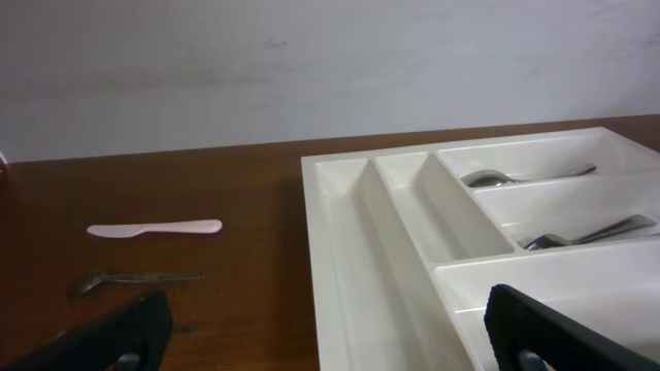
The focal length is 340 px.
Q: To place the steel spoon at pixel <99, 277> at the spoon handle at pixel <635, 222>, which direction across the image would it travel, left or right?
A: right
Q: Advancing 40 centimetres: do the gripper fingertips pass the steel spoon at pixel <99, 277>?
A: yes
